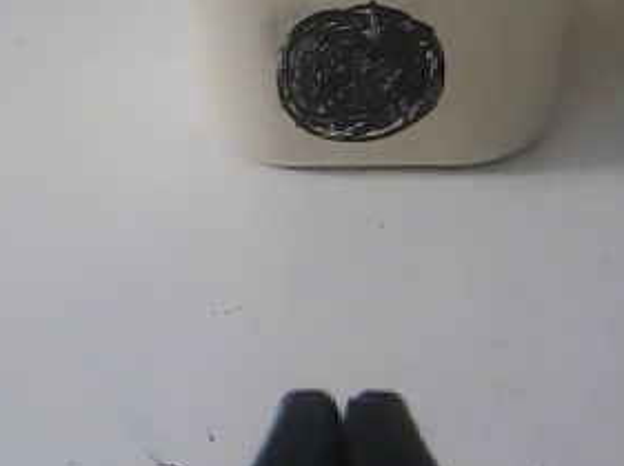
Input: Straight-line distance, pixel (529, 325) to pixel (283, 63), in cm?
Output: 13.9
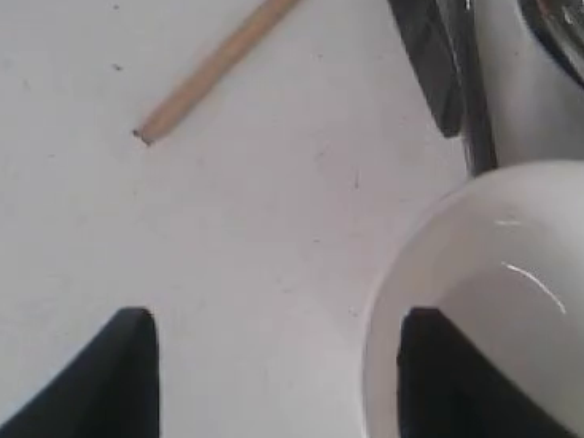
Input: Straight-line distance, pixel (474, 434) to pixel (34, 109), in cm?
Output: 19.4
